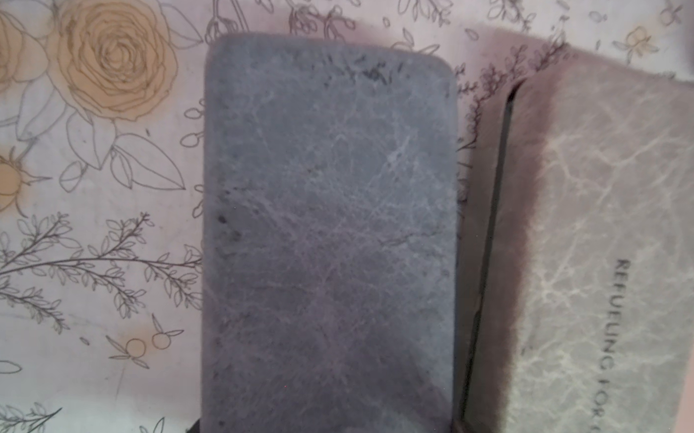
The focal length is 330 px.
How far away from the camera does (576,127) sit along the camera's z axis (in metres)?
0.096

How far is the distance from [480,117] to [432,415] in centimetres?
9.9

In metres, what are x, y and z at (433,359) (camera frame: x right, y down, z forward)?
(0.023, 0.036, 0.086)

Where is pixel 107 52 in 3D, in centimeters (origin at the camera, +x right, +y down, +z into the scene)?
(-7.9, -5.0, 11.3)

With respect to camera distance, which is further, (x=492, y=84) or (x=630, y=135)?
(x=492, y=84)

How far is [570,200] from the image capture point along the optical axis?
0.097 m

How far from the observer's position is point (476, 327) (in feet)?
0.368

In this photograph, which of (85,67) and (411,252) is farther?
(85,67)

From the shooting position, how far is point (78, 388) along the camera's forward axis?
11.3 cm

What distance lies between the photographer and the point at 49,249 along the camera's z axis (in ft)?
0.365

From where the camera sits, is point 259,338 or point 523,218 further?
point 523,218

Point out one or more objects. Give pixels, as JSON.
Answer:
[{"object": "dark blue-grey glasses case", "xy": [326, 217]}]

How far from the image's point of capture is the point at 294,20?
0.394 ft

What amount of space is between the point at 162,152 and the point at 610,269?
148mm

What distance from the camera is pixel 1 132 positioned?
109mm

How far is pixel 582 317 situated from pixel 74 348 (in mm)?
168

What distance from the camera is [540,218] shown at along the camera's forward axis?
96mm

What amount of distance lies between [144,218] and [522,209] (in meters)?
0.123
